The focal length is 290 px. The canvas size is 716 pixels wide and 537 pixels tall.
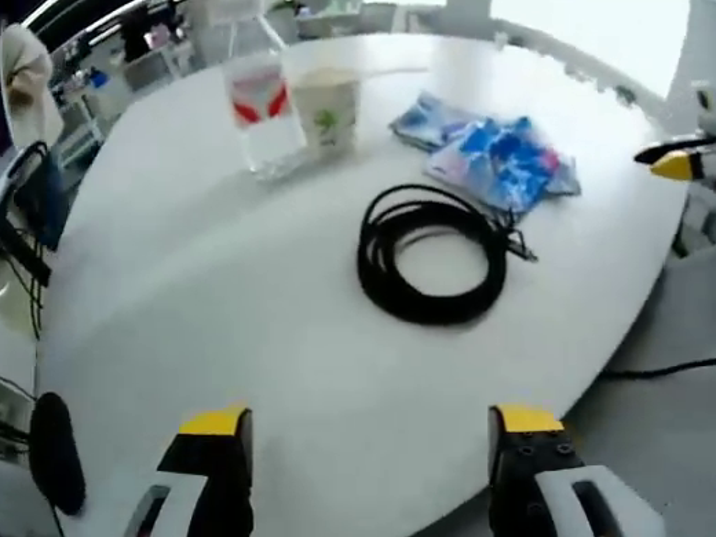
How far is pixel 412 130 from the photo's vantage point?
300 mm

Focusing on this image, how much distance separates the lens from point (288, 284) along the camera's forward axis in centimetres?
19.3

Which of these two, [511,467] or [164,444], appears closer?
[511,467]

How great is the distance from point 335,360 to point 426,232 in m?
0.118

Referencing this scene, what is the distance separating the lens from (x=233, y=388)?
0.150 metres

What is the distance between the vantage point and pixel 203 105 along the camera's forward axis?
44.6cm

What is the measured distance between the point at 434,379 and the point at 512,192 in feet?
0.584

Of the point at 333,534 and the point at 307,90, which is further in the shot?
the point at 307,90

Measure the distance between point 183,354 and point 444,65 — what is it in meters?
0.755

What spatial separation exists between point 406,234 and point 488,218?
74 millimetres

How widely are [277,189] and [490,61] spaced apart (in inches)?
34.29

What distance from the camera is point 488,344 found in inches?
6.40

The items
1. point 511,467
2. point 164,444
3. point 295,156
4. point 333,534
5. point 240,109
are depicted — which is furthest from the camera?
point 295,156

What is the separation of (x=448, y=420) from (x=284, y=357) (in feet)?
0.328

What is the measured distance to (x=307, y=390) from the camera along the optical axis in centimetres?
15.0

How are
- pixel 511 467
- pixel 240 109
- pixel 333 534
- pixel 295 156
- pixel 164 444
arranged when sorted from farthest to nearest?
pixel 295 156 > pixel 240 109 > pixel 164 444 > pixel 333 534 > pixel 511 467

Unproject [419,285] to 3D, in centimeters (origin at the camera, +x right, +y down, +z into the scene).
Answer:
(4.0, 1.1, 18.9)

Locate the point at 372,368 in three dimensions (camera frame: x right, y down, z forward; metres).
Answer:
(0.008, 0.056, 0.157)

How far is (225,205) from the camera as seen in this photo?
24.6 centimetres

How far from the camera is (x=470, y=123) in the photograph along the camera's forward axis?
1.009 feet

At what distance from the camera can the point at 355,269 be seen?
19.9 cm

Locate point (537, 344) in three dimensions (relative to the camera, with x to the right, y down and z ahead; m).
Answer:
(0.117, 0.048, 0.160)

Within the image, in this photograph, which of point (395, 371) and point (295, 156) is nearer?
point (395, 371)
